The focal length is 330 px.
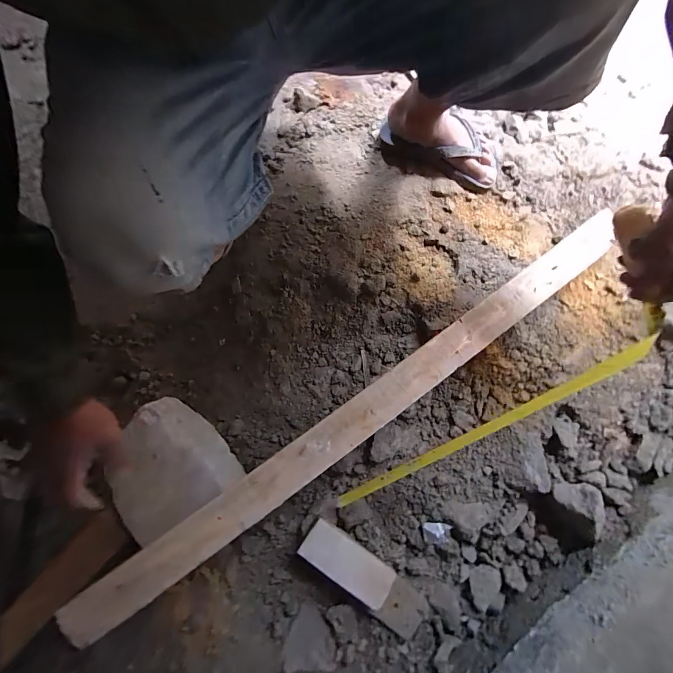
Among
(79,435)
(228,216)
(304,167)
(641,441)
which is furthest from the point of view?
(304,167)

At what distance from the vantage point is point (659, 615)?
1.084 ft

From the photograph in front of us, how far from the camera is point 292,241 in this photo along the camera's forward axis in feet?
2.053

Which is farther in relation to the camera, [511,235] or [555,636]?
[511,235]

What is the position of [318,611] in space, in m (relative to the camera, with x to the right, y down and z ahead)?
(-0.027, 0.439, 0.537)

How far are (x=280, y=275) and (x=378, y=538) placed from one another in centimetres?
47.9

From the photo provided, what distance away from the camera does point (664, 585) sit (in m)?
0.347

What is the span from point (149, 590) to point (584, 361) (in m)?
0.707

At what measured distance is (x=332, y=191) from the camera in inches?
25.63

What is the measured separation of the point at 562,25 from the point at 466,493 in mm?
567

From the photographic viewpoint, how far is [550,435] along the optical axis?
0.517 metres

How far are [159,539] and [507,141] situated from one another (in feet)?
2.929

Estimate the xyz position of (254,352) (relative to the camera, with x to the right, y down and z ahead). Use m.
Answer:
(-0.141, 0.028, 0.591)

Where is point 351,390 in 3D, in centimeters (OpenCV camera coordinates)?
(2.8, 9.3, 57.6)

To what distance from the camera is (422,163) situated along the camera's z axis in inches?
24.94

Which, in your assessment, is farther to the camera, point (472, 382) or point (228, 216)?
point (472, 382)

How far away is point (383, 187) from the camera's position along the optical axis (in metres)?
0.640

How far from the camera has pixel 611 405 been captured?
0.526 metres

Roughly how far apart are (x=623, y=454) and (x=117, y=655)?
0.832 m

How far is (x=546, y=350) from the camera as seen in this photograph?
53.9 cm

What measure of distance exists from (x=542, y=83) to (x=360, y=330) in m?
0.398

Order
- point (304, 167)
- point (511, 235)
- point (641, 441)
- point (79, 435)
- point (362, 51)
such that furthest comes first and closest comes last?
point (304, 167), point (511, 235), point (641, 441), point (79, 435), point (362, 51)

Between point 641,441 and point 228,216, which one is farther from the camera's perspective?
point 641,441
